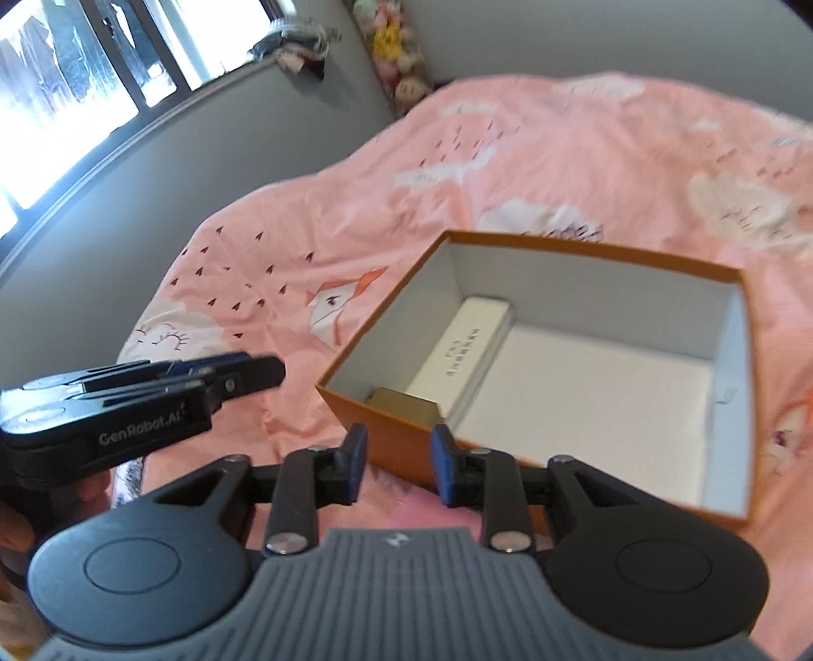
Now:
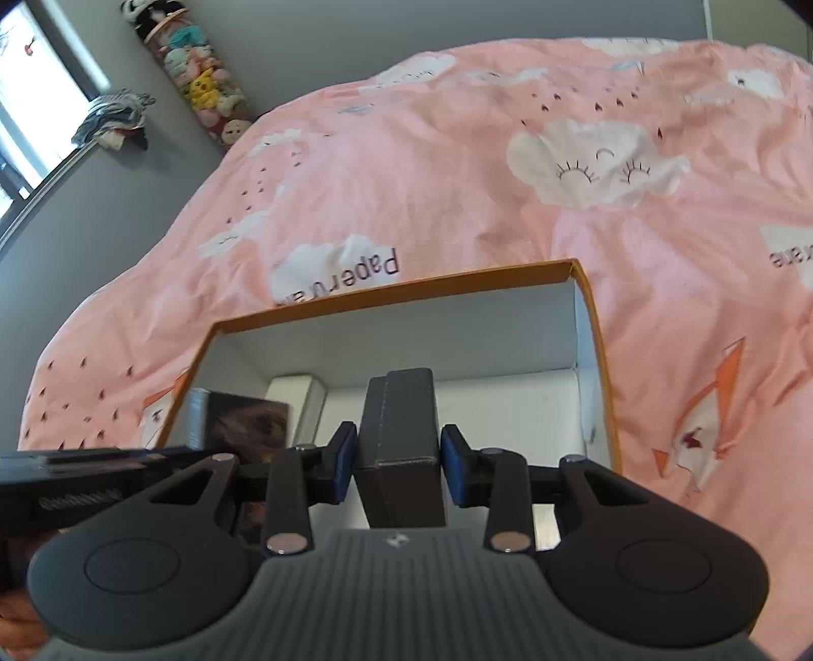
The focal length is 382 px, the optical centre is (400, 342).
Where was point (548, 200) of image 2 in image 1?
[713, 232]
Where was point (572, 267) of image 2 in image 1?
[740, 274]
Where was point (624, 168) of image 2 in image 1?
[770, 228]
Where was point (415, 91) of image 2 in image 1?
[609, 106]
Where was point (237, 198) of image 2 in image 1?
[430, 146]
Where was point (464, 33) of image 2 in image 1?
[643, 63]
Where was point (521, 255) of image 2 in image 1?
hidden
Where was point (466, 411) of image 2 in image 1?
[628, 367]
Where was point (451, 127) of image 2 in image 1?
[652, 149]
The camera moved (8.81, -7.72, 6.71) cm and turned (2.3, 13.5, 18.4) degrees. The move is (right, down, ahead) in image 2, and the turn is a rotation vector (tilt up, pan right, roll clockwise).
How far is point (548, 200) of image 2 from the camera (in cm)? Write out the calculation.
Match in image 1: (713, 232)
Lens distortion: too large to triangulate
Depth by eye: about 36.3 cm
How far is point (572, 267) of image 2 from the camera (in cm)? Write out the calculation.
Match in image 1: (740, 274)
Lens distortion: too large to triangulate
Depth by eye: about 21.1 cm
